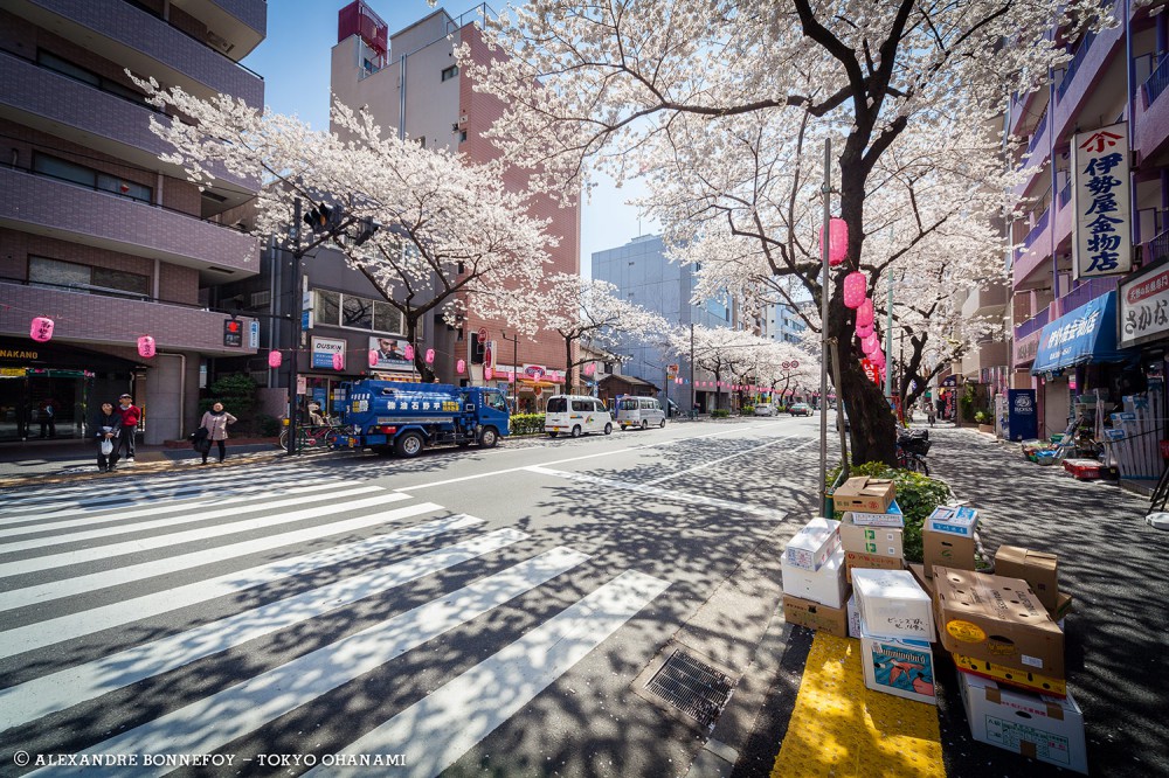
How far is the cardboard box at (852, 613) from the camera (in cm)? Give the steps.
Endpoints: (852, 594), (855, 638)
True span ≈ 33.9 cm
Span in pixels = sqrt((855 - 852)^2 + (638 - 594)^2) = 44 px
Focal length ≈ 430 px
Depth = focal length * true span / span in pixels = 430 * 33.9 / 44 = 331.3 cm
